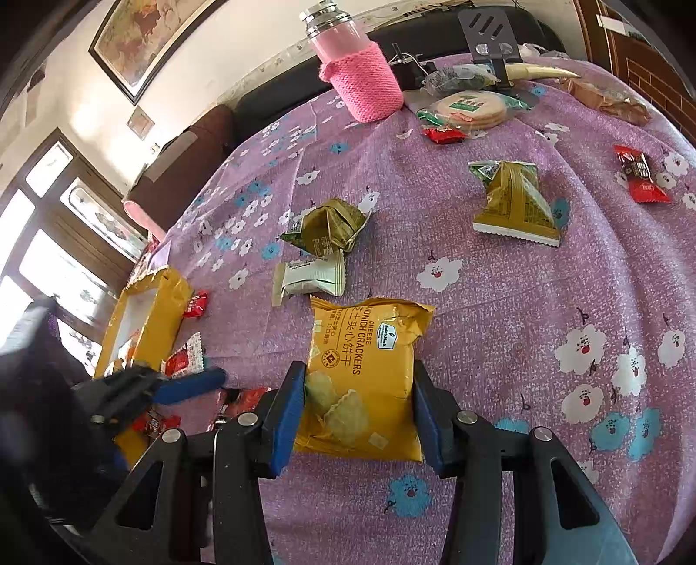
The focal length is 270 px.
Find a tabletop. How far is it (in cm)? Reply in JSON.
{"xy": [500, 304], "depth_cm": 12.0}
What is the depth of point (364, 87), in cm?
24.8
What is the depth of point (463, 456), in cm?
6.3
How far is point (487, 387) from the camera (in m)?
0.105
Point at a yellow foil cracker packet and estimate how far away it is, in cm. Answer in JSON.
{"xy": [366, 374], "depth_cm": 10.3}
